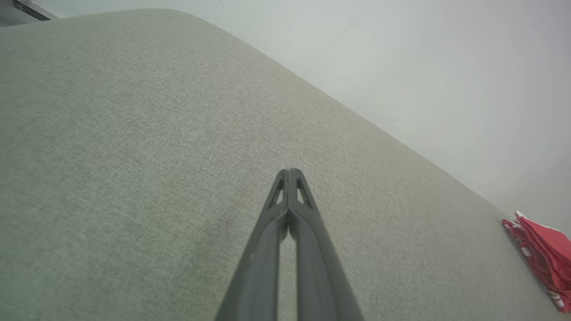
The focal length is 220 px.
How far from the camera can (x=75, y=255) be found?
11.8 centimetres

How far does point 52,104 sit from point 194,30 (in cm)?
27.1

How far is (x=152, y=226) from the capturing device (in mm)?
145

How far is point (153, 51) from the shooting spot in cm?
25.5

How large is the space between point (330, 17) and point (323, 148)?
0.432 m

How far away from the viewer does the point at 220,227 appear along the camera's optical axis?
0.541ft

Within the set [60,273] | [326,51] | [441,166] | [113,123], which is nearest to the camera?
[60,273]

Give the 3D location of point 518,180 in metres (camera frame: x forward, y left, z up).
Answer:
(0.683, -0.775, -0.036)

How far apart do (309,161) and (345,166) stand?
2.21 inches

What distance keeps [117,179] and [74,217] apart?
0.110 feet

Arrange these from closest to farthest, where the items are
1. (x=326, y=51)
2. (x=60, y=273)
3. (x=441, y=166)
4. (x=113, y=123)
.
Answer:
1. (x=60, y=273)
2. (x=113, y=123)
3. (x=326, y=51)
4. (x=441, y=166)

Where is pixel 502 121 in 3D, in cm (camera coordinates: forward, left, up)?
(58.8, -61.7, 14.0)

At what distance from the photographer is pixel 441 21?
48.8 cm

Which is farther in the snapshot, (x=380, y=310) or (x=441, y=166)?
(x=441, y=166)

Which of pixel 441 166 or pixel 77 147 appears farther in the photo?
pixel 441 166

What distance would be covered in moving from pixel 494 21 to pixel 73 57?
77.4 centimetres

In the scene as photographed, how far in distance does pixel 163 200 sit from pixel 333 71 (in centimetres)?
57.6

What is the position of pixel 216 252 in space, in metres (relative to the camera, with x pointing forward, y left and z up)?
(0.155, 0.050, -0.059)

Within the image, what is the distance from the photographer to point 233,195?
18.5cm

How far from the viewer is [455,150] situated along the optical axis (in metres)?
0.666

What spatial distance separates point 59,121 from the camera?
0.153 m

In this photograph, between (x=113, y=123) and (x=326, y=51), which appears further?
(x=326, y=51)

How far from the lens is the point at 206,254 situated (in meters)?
0.151
